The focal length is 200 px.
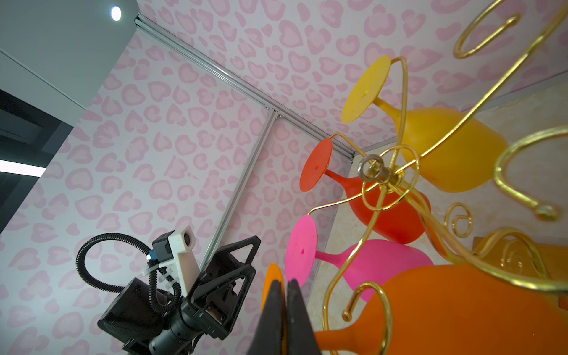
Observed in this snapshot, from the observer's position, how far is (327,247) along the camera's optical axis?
2.484ft

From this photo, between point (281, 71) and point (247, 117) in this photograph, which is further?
point (247, 117)

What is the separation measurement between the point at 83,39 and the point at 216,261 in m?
2.413

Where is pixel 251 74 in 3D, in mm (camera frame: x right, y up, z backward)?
(-113, 362, -736)

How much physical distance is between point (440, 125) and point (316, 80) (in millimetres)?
484

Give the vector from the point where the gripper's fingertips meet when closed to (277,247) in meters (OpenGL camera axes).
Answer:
(-0.020, -0.208, -0.701)

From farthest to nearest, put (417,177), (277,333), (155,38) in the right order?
(155,38)
(417,177)
(277,333)

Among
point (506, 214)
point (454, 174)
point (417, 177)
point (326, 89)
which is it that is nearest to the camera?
point (417, 177)

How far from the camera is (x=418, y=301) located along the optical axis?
12.0 centimetres

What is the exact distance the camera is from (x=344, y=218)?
738 millimetres

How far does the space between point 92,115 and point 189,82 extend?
326mm

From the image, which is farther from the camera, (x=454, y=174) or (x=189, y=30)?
(x=189, y=30)

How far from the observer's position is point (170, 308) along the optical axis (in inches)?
11.66

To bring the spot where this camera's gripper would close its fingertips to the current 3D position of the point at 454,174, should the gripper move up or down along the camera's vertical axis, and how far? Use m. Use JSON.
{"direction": "up", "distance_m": 0.055}

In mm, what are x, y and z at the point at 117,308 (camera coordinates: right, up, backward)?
(-222, -164, -266)

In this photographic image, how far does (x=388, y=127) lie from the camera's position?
0.676m

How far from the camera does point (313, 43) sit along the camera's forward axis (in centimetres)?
52.9

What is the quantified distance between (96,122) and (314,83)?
0.726 m

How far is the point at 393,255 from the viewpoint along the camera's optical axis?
0.247 metres

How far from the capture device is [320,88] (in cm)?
65.6

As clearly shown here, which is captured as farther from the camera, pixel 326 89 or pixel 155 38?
pixel 155 38

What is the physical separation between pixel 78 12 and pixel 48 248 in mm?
1926

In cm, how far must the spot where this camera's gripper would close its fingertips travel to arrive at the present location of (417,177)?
11.6

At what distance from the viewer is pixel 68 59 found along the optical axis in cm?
165.4

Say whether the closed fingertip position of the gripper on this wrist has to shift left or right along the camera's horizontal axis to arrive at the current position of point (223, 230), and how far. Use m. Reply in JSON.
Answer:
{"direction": "left", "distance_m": 0.211}

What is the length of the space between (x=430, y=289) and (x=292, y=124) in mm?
795

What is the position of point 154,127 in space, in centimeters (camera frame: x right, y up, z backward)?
(-45.2, 17.0, -70.4)
